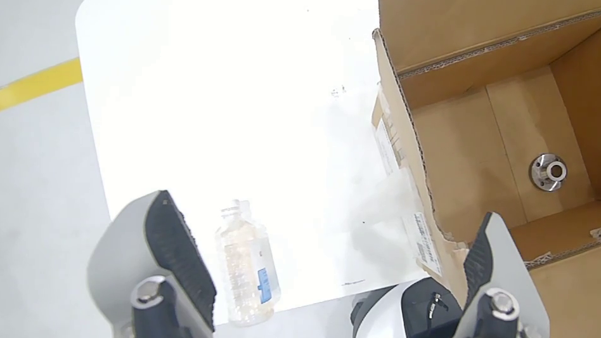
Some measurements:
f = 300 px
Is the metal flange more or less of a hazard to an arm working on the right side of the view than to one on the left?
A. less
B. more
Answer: B.
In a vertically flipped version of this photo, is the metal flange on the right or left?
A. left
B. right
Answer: B.
